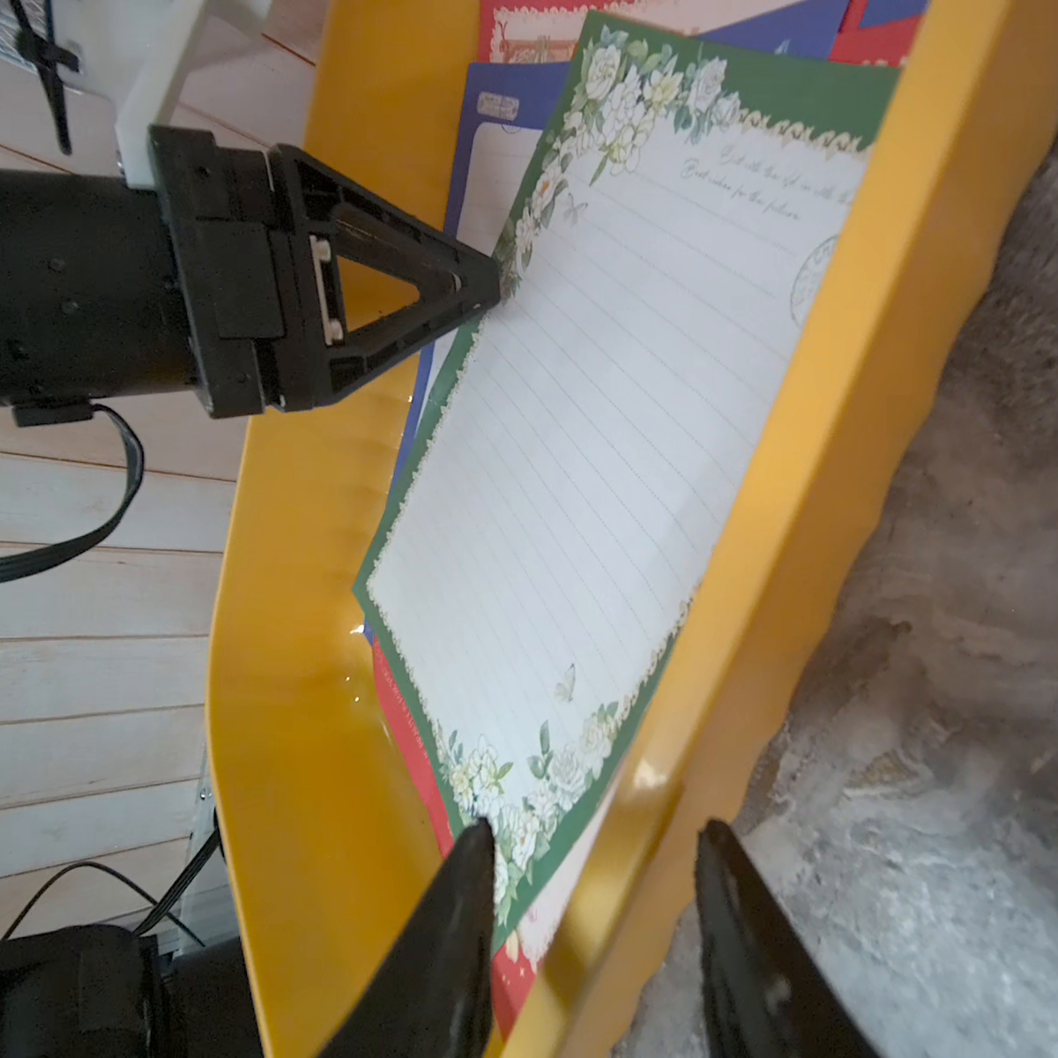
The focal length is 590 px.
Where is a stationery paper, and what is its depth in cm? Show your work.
Location: (593, 420)
Endpoints: (429, 816), (745, 51)
Size in the image = √((745 - 429)² + (816 - 51)²) = 828 px
Actual size ≈ 25.4 cm
Distance from the camera = focal length · actual size / size in the image = 590 · 25.4 / 828 = 18.1 cm
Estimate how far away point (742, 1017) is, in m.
0.069
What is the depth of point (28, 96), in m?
0.365
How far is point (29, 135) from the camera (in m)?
0.372
